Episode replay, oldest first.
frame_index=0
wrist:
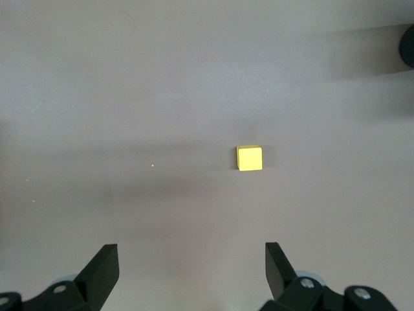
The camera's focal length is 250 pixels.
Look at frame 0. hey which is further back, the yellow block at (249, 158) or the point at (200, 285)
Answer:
point at (200, 285)
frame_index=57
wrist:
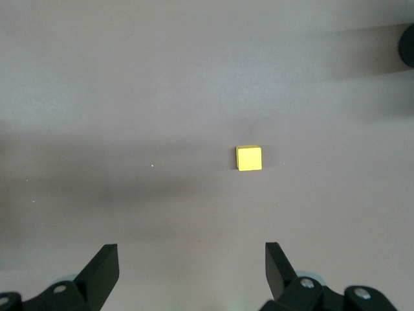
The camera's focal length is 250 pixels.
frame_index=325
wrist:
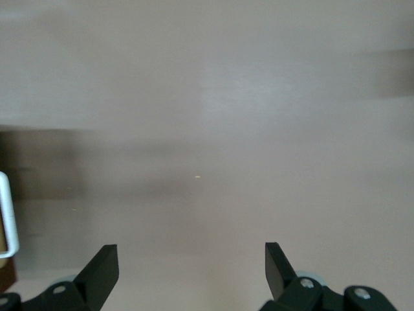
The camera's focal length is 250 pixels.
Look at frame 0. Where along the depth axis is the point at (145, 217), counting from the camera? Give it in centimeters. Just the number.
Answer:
62.1
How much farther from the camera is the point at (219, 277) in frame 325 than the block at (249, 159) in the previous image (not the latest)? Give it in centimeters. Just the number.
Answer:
9.6
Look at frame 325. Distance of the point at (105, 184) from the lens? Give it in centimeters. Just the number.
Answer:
60.3
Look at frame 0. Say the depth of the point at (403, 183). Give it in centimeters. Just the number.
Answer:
59.3
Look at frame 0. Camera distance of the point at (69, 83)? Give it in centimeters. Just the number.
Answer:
56.6
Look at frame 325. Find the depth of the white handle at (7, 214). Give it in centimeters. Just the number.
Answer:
47.7
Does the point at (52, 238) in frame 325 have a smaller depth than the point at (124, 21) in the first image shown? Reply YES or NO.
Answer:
NO
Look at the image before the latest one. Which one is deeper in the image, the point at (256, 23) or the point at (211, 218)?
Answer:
point at (211, 218)
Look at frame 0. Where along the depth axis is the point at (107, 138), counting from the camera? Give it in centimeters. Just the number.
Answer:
58.7
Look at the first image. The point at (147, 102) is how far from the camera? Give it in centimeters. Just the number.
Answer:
57.1
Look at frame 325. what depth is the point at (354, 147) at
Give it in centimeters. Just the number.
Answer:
58.5
